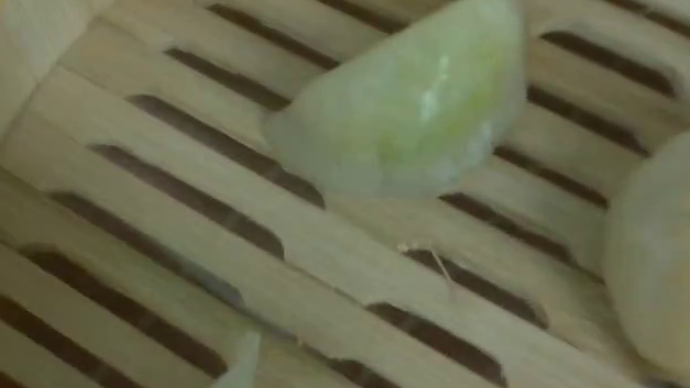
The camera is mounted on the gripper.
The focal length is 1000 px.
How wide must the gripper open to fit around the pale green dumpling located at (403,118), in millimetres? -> 31 mm
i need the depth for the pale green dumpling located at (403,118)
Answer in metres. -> 0.187 m
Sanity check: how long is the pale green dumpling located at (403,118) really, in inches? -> 1.9 in
